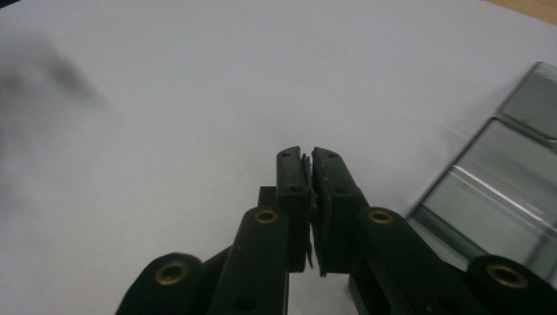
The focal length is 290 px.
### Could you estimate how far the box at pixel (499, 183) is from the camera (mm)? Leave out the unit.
182

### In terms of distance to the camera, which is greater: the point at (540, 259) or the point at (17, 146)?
point at (17, 146)

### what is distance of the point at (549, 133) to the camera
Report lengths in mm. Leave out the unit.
200

